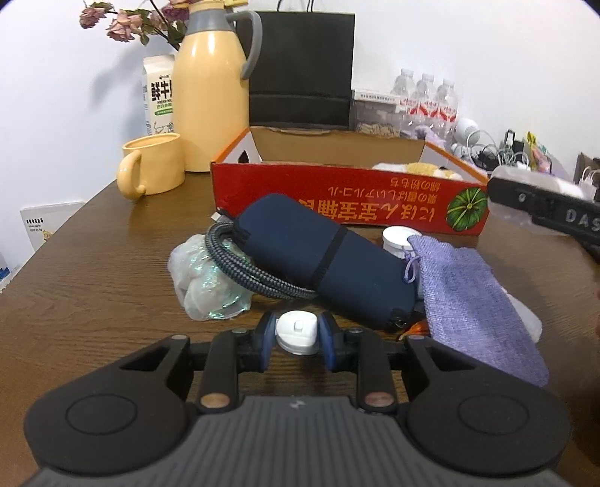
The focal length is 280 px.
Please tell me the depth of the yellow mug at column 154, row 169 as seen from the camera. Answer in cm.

35.1 cm

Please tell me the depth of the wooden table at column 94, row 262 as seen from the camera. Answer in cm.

23.4 cm

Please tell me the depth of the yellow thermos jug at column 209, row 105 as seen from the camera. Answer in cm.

38.6 cm

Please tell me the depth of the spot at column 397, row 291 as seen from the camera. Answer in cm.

17.8 cm

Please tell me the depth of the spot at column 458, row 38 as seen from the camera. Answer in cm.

50.7 cm

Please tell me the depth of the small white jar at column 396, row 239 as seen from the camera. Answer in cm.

25.5 cm

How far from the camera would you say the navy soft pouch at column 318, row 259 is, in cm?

17.9 cm

